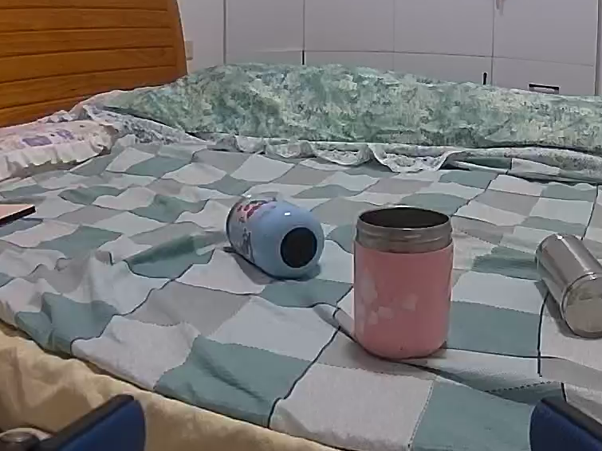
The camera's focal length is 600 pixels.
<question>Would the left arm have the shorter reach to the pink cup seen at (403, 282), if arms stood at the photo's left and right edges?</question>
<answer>No.</answer>
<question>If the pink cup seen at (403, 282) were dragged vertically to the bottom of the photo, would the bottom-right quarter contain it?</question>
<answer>Yes.</answer>
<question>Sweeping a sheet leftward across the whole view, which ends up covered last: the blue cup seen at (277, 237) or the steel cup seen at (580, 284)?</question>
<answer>The blue cup.</answer>
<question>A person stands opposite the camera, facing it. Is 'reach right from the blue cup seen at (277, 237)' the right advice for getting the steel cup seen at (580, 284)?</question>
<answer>No.</answer>
